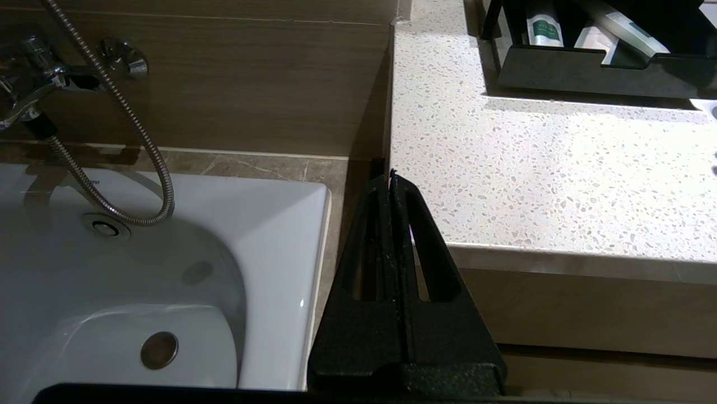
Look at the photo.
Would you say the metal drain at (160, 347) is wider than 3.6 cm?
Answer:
Yes
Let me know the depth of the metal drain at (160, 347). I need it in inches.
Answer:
About 21.6 in
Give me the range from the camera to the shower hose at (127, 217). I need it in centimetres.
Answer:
About 48.3 cm
